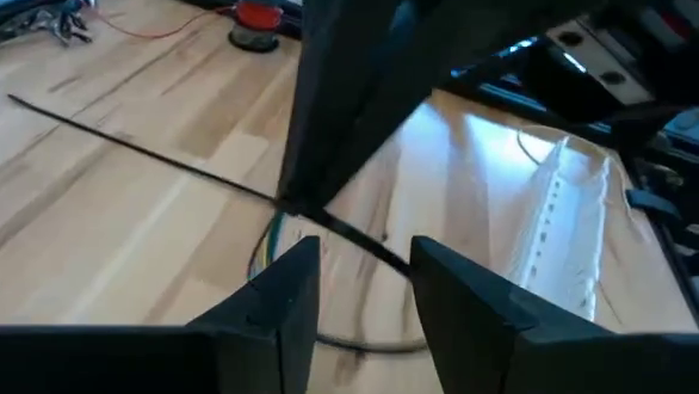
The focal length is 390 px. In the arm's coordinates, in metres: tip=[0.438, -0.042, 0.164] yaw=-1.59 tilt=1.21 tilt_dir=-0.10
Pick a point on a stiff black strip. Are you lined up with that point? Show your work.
Stiff black strip: at (150, 155)
Going straight down, the gripper lands: below the image
Gap right in the image: about -0.131 m
Gap up in the image: about 0.204 m
Image right, in the arm's axes = (cos(yaw), sin(yaw)) = (cos(-1.59), sin(-1.59)) = (-0.019, -1.000)
Image up, in the arm's axes = (-sin(yaw), cos(yaw)) = (1.000, -0.019)
Move = gap right * image right + gap up * image up = -0.131 * (-0.019, -1.000) + 0.204 * (1.000, -0.019) = (0.206, 0.127) m
Goal = tip + move = (0.438, -0.042) + (0.206, 0.127) = (0.644, 0.085) m
Distance to move = sqrt(0.206^2 + 0.127^2) = 0.242 m
Lined up (within 0.02 m)? 0.242 >= 0.02, so no
